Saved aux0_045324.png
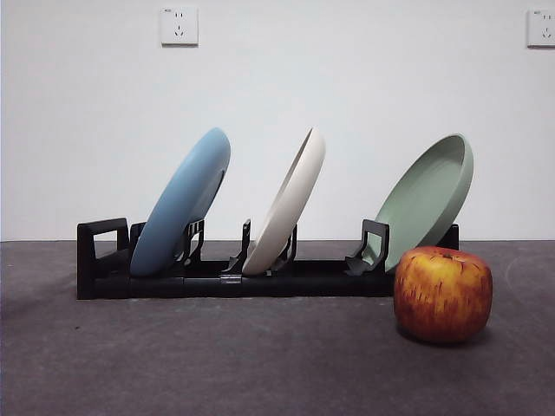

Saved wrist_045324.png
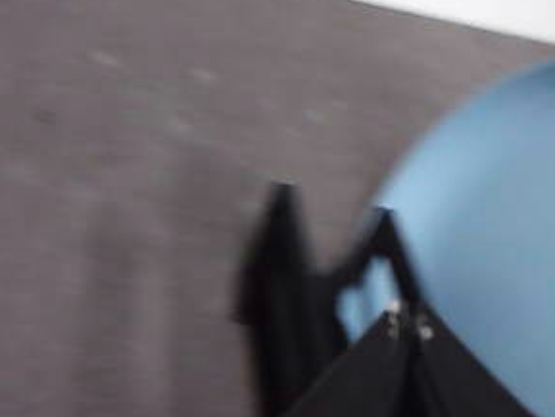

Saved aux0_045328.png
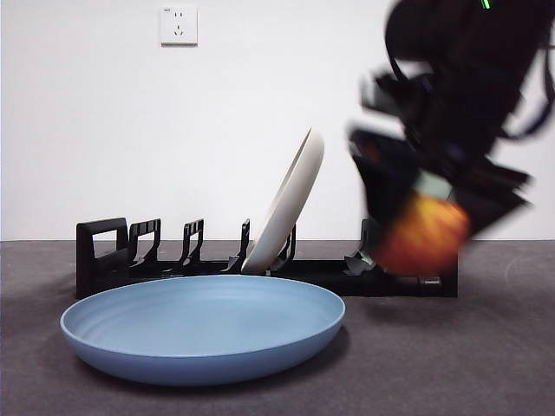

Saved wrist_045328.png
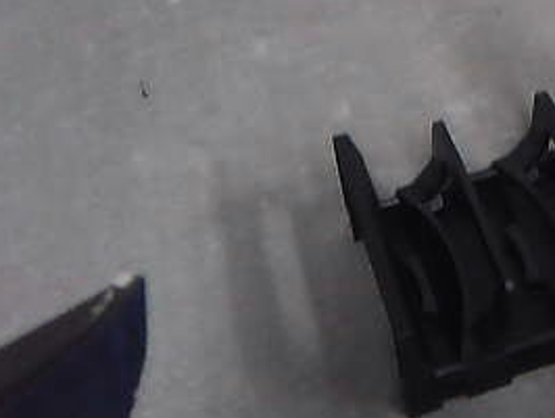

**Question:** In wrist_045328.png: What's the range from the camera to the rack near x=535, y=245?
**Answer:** 19.2 inches.

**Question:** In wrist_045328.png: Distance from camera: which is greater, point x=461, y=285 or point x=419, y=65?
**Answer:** Point x=419, y=65.

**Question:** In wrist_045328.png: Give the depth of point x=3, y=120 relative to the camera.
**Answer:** 24.7 inches.

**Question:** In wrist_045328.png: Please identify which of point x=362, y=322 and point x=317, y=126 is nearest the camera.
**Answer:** Point x=362, y=322.

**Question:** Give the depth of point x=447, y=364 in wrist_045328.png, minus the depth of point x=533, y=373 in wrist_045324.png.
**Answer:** 3.5 inches.

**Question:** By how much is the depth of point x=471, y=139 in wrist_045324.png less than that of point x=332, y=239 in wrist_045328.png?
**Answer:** 4.3 inches.

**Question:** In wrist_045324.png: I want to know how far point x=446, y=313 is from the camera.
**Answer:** 16.0 inches.

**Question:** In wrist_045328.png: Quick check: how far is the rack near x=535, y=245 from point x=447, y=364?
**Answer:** 3.3 inches.

